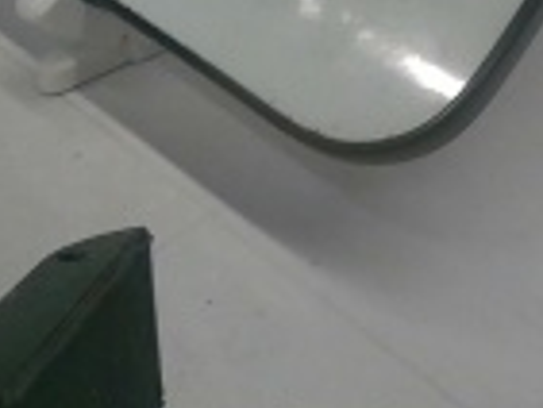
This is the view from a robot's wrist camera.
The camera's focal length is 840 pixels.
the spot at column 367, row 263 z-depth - 20.4cm
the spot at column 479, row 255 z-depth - 20.7cm
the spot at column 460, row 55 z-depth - 17.8cm
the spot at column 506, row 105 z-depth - 24.9cm
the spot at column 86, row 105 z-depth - 24.1cm
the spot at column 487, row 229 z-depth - 21.3cm
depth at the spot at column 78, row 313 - 8.2cm
